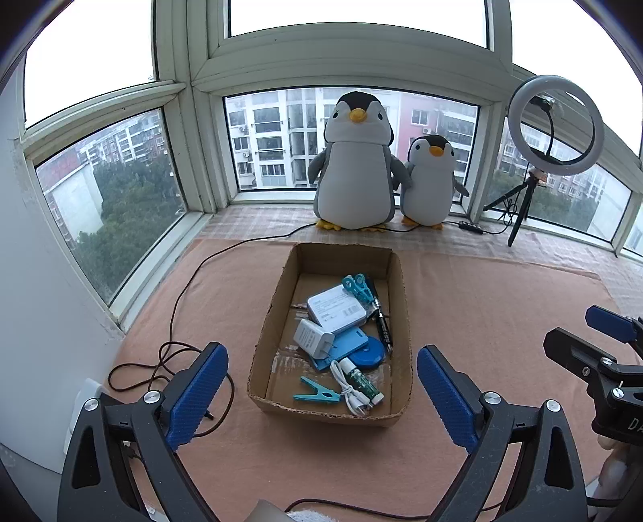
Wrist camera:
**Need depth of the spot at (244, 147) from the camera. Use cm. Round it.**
58

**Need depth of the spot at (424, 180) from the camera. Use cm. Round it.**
47

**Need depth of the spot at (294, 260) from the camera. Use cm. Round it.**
40

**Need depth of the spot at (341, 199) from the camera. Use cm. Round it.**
49

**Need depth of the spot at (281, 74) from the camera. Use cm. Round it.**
40

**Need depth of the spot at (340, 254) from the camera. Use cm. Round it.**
41

